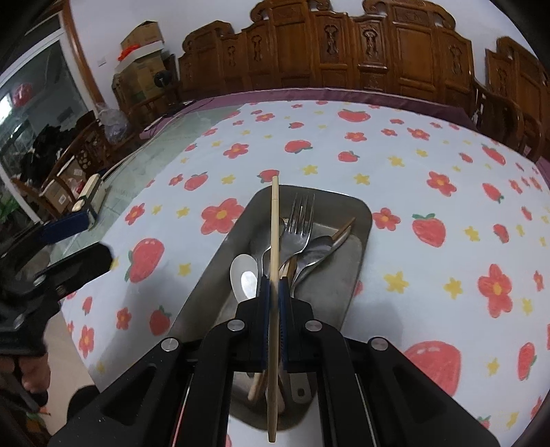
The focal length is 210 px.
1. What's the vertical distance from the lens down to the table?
The lens's height over the table is 0.197 m.
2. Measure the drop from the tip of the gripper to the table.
The fingertips are 0.076 m off the table.
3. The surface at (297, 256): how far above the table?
Relative to the table, the height of the surface at (297, 256) is 0.032 m.
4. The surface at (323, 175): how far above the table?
The surface at (323, 175) is 0.000 m above the table.
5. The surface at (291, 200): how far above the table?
The surface at (291, 200) is 0.040 m above the table.
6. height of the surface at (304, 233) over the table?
Relative to the table, the height of the surface at (304, 233) is 0.038 m.
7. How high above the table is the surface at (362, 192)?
Relative to the table, the height of the surface at (362, 192) is 0.000 m.
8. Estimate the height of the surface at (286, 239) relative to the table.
Measured up from the table, the surface at (286, 239) is at 0.036 m.
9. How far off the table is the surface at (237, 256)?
The surface at (237, 256) is 0.029 m above the table.
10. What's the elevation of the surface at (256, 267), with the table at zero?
Measured up from the table, the surface at (256, 267) is at 0.023 m.
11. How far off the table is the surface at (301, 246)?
Measured up from the table, the surface at (301, 246) is at 0.035 m.
